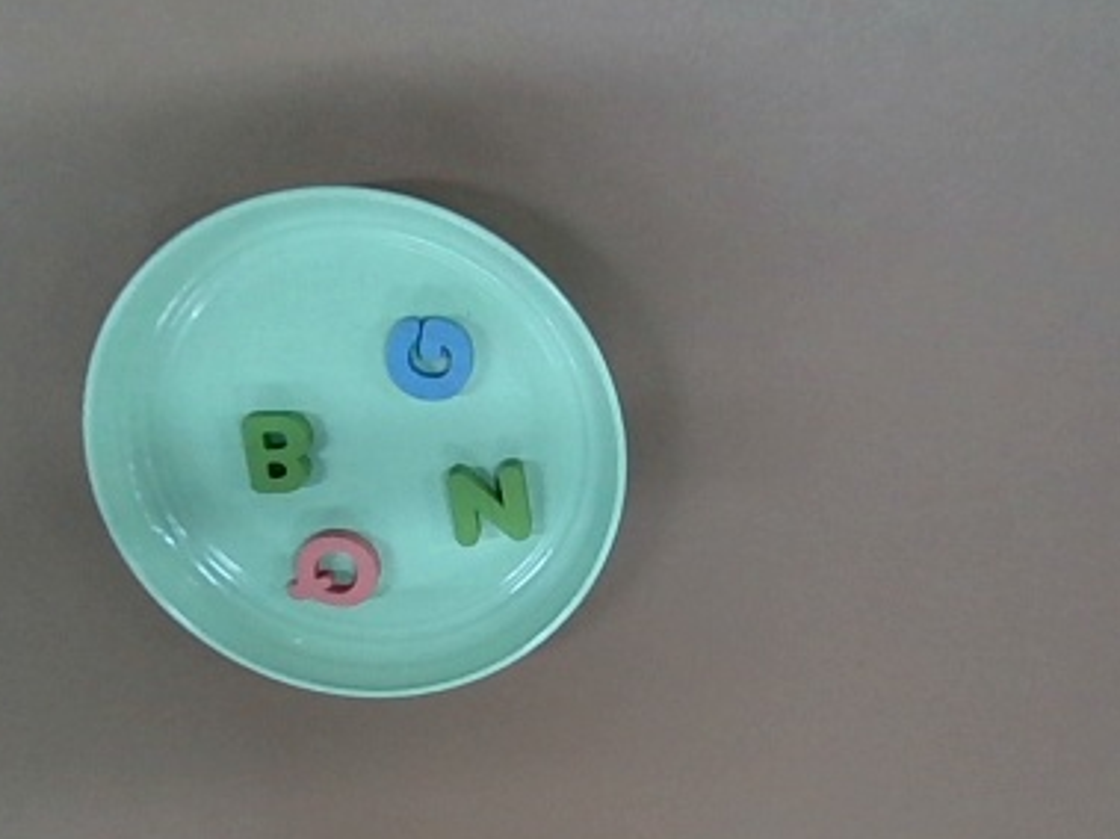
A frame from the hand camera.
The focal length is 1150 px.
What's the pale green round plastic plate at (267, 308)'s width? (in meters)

~0.196 meters.

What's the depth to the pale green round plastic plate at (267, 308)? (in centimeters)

~41.8 centimeters.

